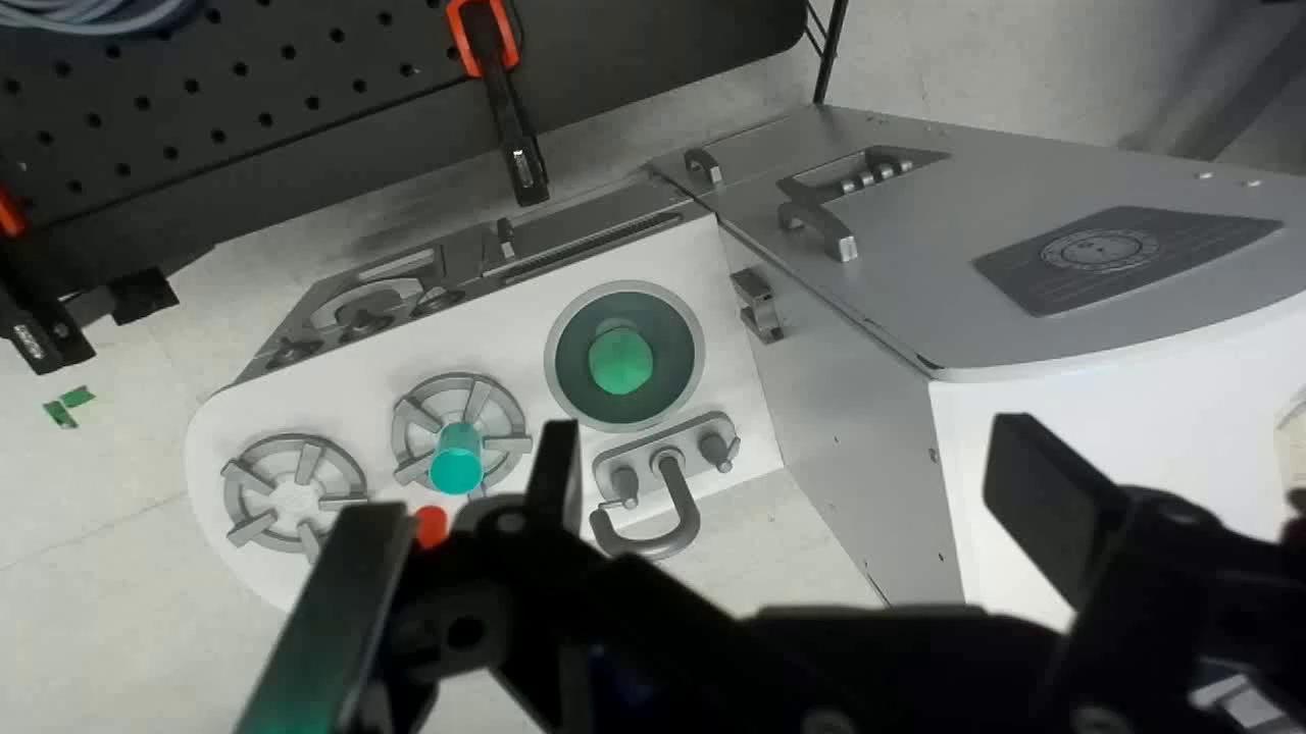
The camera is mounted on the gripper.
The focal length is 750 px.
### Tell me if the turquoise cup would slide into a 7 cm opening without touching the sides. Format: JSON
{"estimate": true}

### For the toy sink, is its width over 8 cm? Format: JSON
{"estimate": true}

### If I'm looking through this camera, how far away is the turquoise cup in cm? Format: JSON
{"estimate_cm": 66.8}

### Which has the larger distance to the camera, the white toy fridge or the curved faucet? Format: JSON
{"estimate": "curved faucet"}

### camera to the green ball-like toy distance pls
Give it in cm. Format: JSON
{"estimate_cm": 75.4}

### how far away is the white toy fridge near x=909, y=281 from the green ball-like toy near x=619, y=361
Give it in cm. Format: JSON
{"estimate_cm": 35.4}

